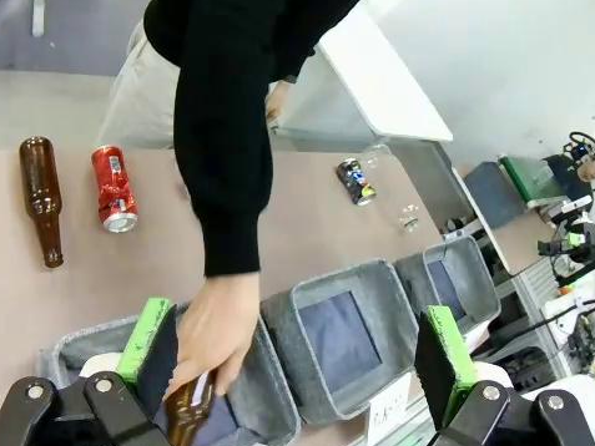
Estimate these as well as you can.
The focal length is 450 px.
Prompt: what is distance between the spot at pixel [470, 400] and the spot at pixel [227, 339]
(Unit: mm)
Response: 366mm

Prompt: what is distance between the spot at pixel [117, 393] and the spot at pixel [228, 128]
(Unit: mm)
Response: 342mm

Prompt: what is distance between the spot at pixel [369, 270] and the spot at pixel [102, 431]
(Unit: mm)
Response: 735mm

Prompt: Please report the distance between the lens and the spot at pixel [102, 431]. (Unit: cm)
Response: 8.7cm

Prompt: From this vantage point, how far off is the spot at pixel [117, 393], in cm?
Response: 9.1cm

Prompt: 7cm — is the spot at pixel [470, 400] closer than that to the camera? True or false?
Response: False

